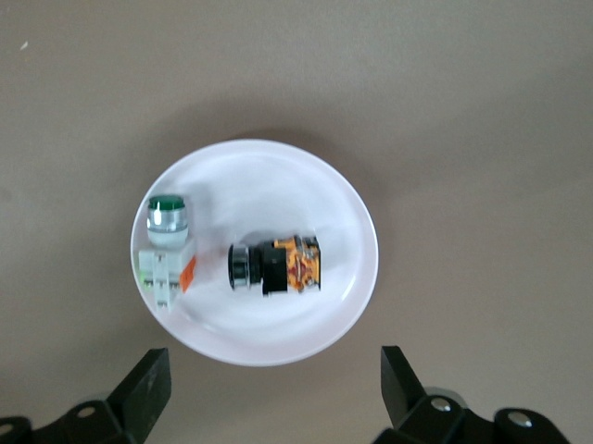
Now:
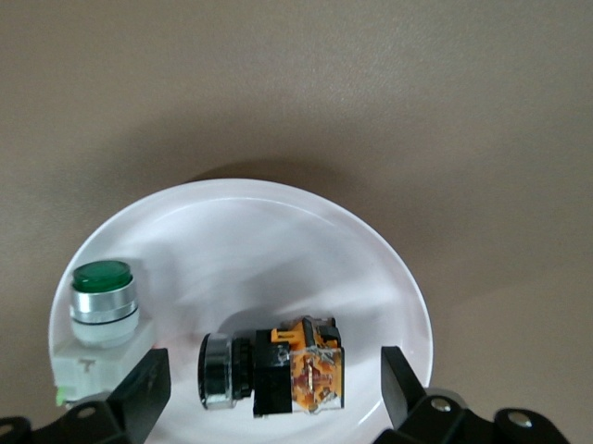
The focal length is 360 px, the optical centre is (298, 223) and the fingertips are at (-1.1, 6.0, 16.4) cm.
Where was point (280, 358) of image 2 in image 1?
[280, 257]
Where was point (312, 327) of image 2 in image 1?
[300, 239]
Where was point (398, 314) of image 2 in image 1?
[358, 236]
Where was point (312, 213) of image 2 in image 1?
[303, 165]
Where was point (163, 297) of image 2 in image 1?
[202, 221]
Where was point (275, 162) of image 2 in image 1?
[278, 130]
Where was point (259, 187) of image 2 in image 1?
[267, 146]
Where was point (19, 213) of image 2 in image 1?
[107, 164]
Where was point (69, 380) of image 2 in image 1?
[149, 266]
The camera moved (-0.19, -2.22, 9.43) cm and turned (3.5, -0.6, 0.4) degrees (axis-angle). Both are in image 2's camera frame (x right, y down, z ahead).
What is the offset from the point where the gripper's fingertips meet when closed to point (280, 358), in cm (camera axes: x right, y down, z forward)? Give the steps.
Same point in image 1: (280, 257)
Lens distortion: small
Corrected for the turn = (280, 257) rotated by (-3.5, 0.6, -0.4) degrees = (284, 279)
Parallax in y = 279 - 358 = -79 px
Pixels from centre = 279 - 223 = 56 px
Depth = (focal length * move down - pixels from centre * move ahead) / parallax = (360 * (-2.22) - 56 * 9.43) / (-79) = (-799.2 - 528.08) / (-79) = -1327.28 / (-79) = 16.8 cm
Right of the camera = (x - centre x) * depth / focal length = (280 - 298) * 16.8 / 360 = -0.8 cm
Down from the camera = (y - centre y) * depth / focal length = (358 - 223) * 16.8 / 360 = 6.3 cm
From the fingertips = (right, down, depth) - fingertips = (-0.8, 6.3, 16.8) - (-1.1, 6.0, 16.4) = (0.3, 0.3, 0.4) cm
Between the fingers? yes
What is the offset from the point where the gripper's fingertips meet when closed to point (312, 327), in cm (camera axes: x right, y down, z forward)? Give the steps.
Same point in image 1: (300, 239)
Lens distortion: small
Corrected for the turn = (300, 239) rotated by (-3.5, 0.6, -0.4) degrees = (304, 261)
Parallax in y = 261 - 327 = -66 px
Pixels from centre = 261 - 223 = 38 px
Depth = (focal length * move down - pixels from centre * move ahead) / parallax = (360 * (-2.22) - 38 * 9.43) / (-66) = (-799.2 - 358.34) / (-66) = -1157.54 / (-66) = 17.5 cm
Right of the camera = (x - centre x) * depth / focal length = (312 - 298) * 17.5 / 360 = 0.7 cm
Down from the camera = (y - centre y) * depth / focal length = (327 - 223) * 17.5 / 360 = 5.1 cm
From the fingertips = (right, down, depth) - fingertips = (0.7, 5.1, 17.5) - (-1.1, 6.0, 16.4) = (1.8, -0.9, 1.1) cm
Between the fingers? maybe
